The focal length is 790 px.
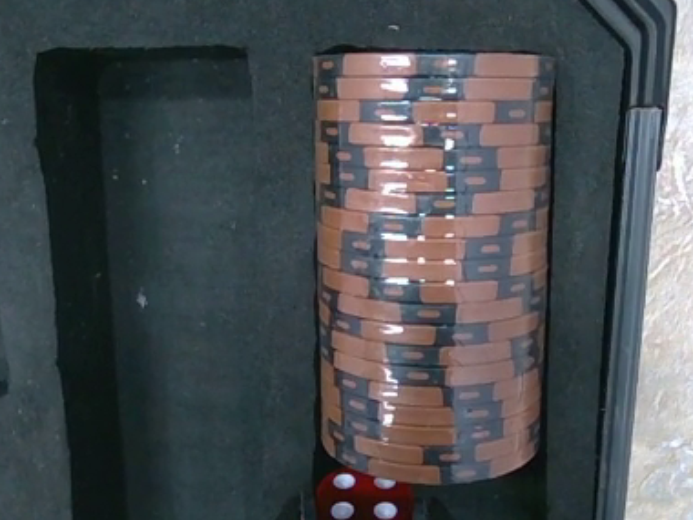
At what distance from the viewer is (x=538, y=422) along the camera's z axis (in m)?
0.136

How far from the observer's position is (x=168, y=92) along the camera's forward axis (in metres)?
0.165

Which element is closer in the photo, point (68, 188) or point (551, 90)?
point (551, 90)

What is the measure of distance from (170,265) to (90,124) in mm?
33

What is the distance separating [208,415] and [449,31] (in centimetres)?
9.6

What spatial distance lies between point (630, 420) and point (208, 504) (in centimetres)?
9.6

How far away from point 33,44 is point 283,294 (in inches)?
2.48

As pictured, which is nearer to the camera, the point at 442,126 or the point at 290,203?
the point at 442,126

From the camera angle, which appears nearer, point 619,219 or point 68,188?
point 619,219

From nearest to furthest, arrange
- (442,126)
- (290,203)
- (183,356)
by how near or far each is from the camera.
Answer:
(442,126) → (290,203) → (183,356)

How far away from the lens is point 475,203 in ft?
0.393

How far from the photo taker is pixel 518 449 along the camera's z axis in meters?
0.130

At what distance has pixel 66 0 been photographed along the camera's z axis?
143 millimetres

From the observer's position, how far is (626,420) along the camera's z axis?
13.4cm

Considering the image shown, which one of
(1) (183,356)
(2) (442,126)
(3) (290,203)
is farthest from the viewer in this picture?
(1) (183,356)

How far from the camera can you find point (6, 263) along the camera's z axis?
0.154 metres

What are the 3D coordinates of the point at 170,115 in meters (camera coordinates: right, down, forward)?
(-0.036, -0.029, 0.166)

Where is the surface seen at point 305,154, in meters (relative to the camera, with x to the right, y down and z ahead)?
(-0.007, -0.018, 0.138)

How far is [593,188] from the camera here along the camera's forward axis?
0.131 metres

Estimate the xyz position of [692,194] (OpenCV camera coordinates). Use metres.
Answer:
(0.078, -0.015, 0.175)

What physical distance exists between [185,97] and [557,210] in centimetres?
7.9

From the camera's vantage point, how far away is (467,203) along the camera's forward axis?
0.120m

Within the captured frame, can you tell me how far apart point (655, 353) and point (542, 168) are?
78 mm
